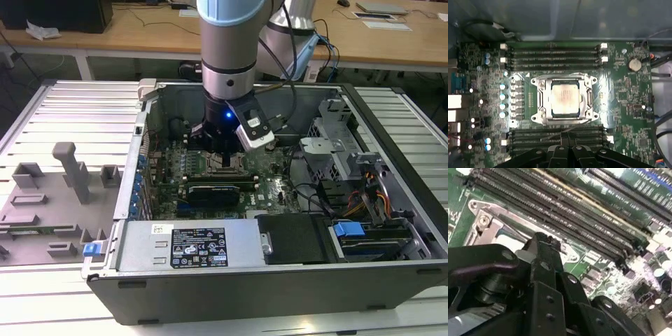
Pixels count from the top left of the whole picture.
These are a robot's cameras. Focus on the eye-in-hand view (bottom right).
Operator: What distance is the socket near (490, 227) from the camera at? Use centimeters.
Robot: approx. 19.4 cm
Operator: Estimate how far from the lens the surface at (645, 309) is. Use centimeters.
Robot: approx. 25.2 cm
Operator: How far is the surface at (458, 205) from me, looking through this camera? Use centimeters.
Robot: approx. 19.2 cm
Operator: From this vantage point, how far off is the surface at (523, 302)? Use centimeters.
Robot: approx. 9.6 cm
